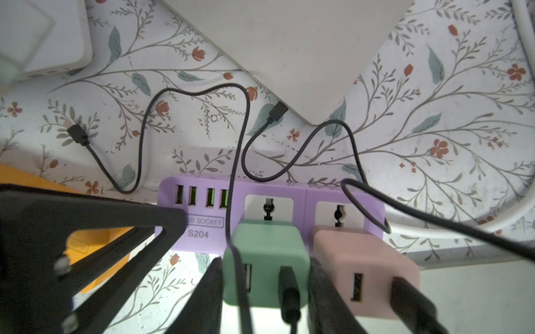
How far must the fingertips go to be at the green charger block @ column 270, row 245?
1.7 cm.
In this image, is the purple power strip @ column 203, row 238 less than 3 cm from the tips of the fingers? True or false?
False.
